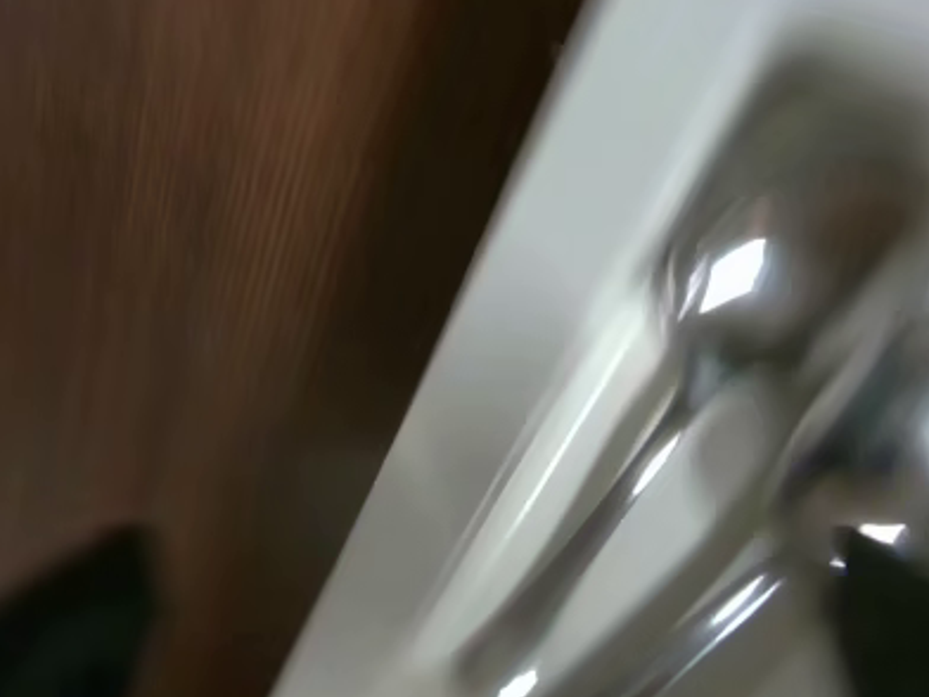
how much further does the gripper need to advance to be level with the spoon @ <918, 472>
(in cm) roughly 5.4cm
Can you confirm the spoon @ <918, 472> lies to the right of the end effector? yes
